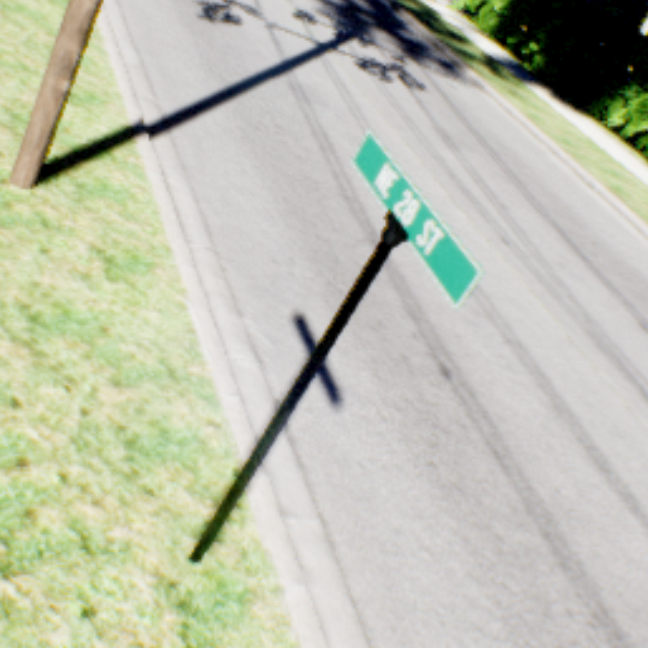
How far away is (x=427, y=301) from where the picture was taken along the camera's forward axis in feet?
26.0

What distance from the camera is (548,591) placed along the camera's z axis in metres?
5.59

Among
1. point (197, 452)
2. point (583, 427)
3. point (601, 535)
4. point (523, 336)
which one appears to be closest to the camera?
point (197, 452)

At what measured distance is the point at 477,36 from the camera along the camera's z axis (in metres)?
21.3

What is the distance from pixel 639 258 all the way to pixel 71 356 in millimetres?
9594

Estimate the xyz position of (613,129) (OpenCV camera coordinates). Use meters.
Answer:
(6.88, -4.79, 19.56)

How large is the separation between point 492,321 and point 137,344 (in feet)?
13.6

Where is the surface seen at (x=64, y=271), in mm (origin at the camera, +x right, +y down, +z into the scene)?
(-1817, -390, 5463)

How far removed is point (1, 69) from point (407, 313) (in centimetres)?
451

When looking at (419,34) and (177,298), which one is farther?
(419,34)

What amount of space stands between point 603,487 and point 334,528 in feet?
9.09

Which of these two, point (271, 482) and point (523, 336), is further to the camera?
point (523, 336)

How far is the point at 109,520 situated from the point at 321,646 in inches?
47.7

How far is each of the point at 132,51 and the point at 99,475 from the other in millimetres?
6740

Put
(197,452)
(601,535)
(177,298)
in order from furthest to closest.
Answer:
(601,535), (177,298), (197,452)

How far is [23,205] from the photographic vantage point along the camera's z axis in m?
5.81

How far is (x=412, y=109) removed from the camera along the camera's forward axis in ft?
42.8

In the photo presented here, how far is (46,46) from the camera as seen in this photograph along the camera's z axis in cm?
815

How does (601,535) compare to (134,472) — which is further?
(601,535)

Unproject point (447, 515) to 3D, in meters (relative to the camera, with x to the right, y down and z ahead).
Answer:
(0.78, 1.21, 5.68)

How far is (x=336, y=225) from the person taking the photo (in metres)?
8.31

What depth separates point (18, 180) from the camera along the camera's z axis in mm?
5912

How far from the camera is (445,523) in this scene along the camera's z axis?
5608 millimetres
